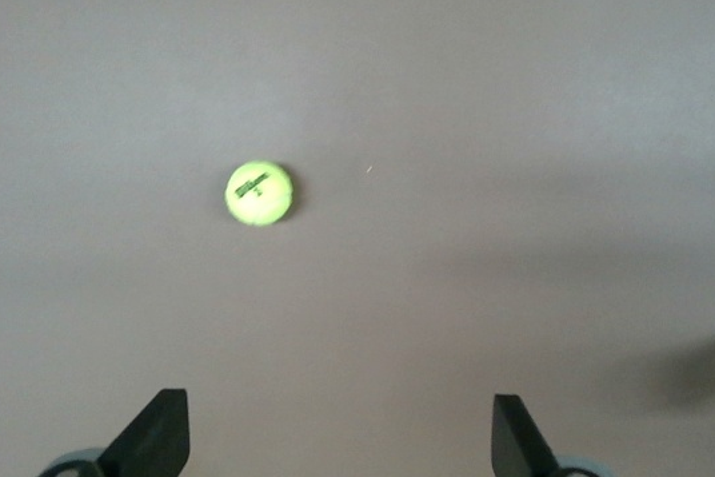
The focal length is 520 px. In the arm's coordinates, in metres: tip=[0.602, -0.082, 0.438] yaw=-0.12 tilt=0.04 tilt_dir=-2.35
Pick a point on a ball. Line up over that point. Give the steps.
Ball: at (258, 194)
Spot straight below the gripper: (374, 235)
Offset right in the image ≈ -0.117 m
Offset up in the image ≈ 0.054 m
Image right, in the arm's axes = (cos(yaw), sin(yaw)) = (cos(-0.12), sin(-0.12)) = (0.993, -0.120)
Image up, in the arm's axes = (-sin(yaw), cos(yaw)) = (0.120, 0.993)
Move = offset right * image right + offset up * image up = -0.117 * (0.993, -0.120) + 0.054 * (0.120, 0.993) = (-0.110, 0.068) m
New position = tip + move = (0.602, -0.082) + (-0.110, 0.068) = (0.492, -0.014) m
Length of the move = sqrt((-0.110)^2 + 0.068^2) = 0.129 m
Lined up before moving (within 0.02 m)? 0.129 >= 0.02, so no
